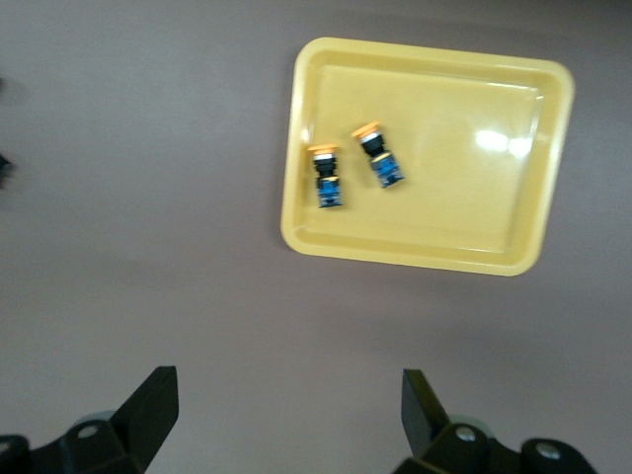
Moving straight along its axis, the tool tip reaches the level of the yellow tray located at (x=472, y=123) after 0.341 m.
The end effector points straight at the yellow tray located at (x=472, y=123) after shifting 0.210 m right and 0.167 m up.
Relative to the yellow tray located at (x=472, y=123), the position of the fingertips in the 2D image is lower.
